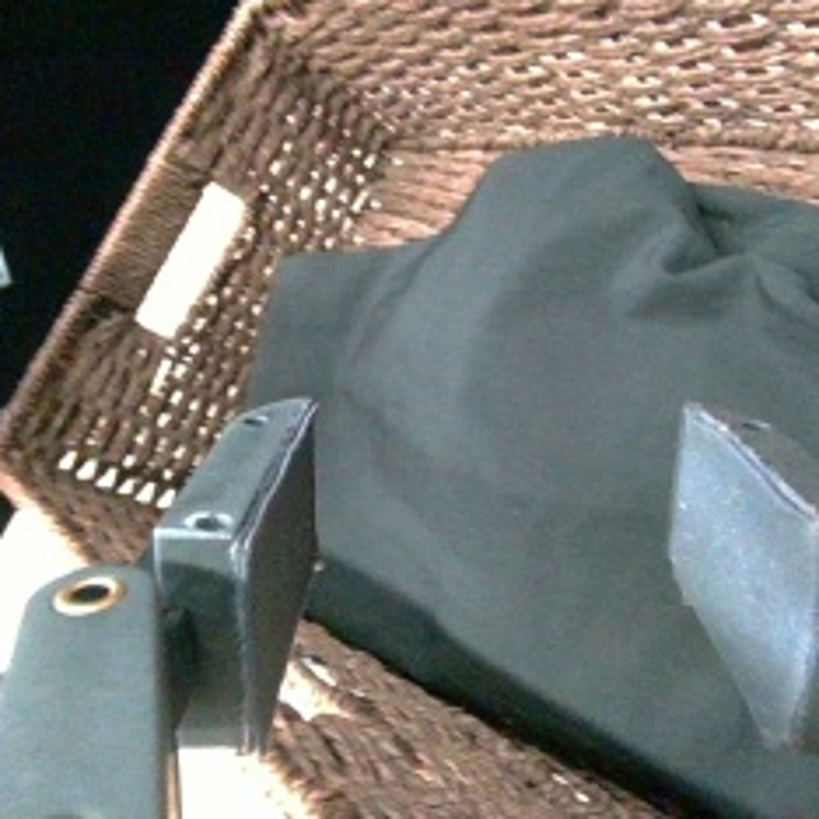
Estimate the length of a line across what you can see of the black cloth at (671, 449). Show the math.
Actual span ~ 17.5 cm
Opposite edges: (607, 757), (725, 192)
Span in pixels = sqrt((725 - 607)**2 + (757 - 192)**2) = 577 px
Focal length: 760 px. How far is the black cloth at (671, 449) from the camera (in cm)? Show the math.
Distance = focal length * actual span / span in pixels = 760 * 17.5 / 577 = 23.1 cm
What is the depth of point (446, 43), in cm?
33.7
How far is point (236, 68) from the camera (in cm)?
37.2
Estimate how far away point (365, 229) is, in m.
0.428
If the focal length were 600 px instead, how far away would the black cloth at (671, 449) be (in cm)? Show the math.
Distance = focal length * actual span / span in pixels = 600 * 17.5 / 577 = 18.2 cm
